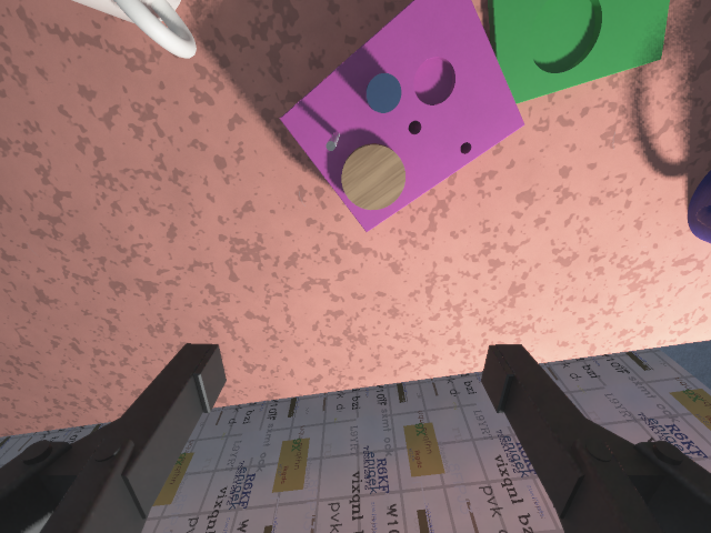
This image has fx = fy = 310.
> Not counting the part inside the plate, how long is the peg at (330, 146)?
Approximately 5.8 cm
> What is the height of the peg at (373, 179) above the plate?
Approximately 0.8 cm
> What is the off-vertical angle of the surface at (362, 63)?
Approximately 90°
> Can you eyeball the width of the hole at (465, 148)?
Approximately 0.7 cm
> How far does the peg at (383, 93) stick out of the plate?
Approximately 1.6 cm
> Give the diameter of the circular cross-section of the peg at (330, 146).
Approximately 0.4 cm
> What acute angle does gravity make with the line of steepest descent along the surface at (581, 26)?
Approximately 90°
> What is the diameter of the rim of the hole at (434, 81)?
Approximately 2.4 cm
